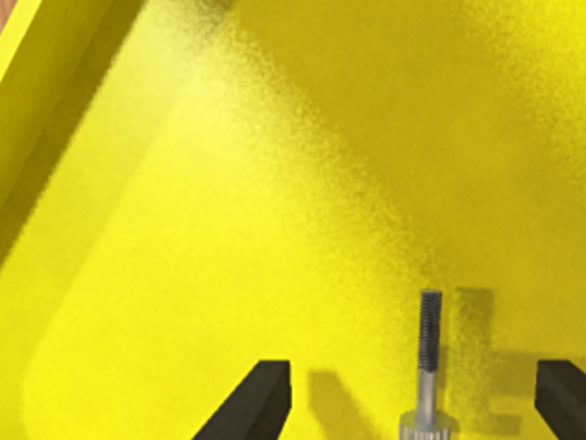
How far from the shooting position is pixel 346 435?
15.9cm

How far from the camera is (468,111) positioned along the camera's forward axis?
0.149 metres

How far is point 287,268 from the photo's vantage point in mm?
162

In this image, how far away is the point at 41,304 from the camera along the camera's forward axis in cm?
18.1

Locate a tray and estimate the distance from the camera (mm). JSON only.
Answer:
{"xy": [342, 163], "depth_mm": 158}

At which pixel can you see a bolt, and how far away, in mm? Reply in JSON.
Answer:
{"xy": [424, 422], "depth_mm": 140}

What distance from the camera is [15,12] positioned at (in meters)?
0.153

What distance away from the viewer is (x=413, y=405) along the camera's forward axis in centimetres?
15.3

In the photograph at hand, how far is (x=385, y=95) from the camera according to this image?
0.507ft
